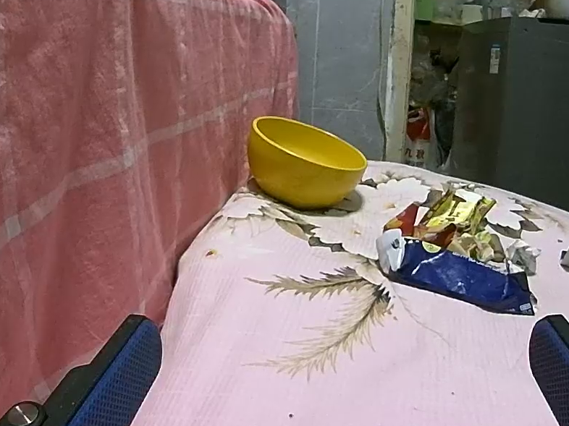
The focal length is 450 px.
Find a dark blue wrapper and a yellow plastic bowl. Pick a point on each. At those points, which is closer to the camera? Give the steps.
Dark blue wrapper: pixel (444, 272), depth ≈ 34.3 cm
Yellow plastic bowl: pixel (300, 164), depth ≈ 44.4 cm
Depths: 34.3 < 44.4
Closer: dark blue wrapper
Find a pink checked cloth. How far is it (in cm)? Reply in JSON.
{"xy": [6, 115], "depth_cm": 14.6}
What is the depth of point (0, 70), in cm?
13.8
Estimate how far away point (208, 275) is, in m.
0.33
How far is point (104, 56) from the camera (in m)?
0.22
